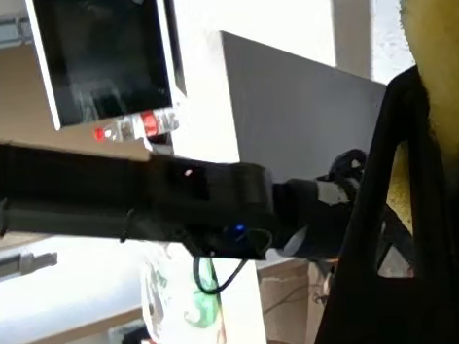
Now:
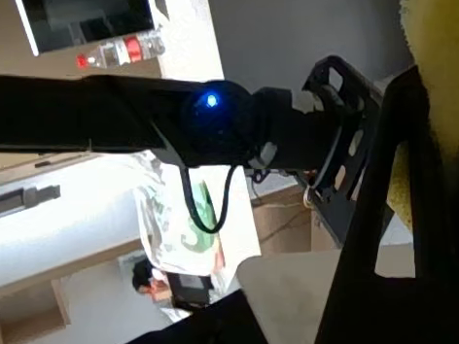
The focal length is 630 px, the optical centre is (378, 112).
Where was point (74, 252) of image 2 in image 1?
[67, 321]
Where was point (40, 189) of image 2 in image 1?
[37, 256]
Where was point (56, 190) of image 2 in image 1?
[54, 258]
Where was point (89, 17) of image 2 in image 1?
[106, 91]
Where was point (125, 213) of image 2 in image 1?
[124, 283]
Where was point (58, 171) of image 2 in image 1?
[57, 238]
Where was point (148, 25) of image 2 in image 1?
[166, 102]
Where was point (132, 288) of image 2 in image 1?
out of view
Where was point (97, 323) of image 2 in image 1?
out of view
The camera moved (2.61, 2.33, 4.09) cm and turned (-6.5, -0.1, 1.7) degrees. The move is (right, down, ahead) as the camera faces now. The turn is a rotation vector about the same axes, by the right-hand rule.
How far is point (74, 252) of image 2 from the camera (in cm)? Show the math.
In image 1: (67, 321)
Lens distortion: small
Without the rotation = (67, 321) rotated by (6.5, 0.1, -1.7) degrees = (83, 253)
Disparity in x = 83 - 74 = 9 px, too small to triangulate
Depth by eye ≈ 322.3 cm
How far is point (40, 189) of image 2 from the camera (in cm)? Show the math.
In image 1: (37, 256)
Lens distortion: small
Without the rotation = (37, 256) rotated by (6.5, 0.1, -1.7) degrees = (48, 192)
Disparity in x = 48 - 40 = 8 px, too small to triangulate
Depth by eye ≈ 326.8 cm
